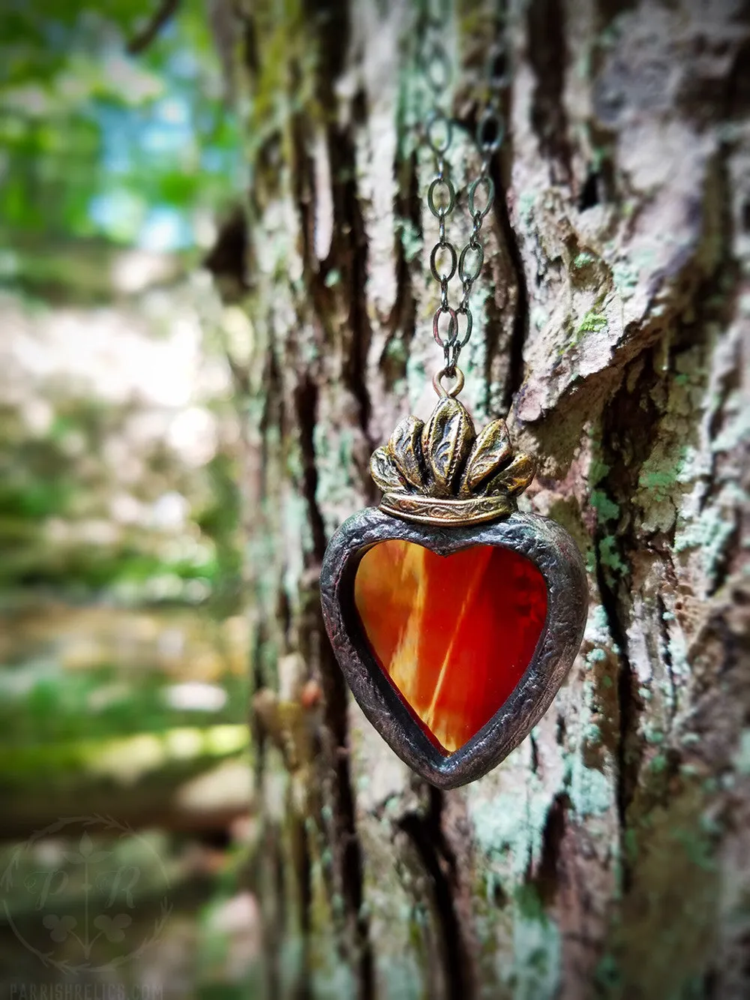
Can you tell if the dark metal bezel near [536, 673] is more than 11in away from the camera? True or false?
False
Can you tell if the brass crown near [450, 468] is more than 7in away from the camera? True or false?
False
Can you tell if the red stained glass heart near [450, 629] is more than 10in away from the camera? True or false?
False
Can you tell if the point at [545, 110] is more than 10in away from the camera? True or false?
False
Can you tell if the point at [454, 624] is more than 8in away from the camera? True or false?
False
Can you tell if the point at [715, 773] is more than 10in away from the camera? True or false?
False
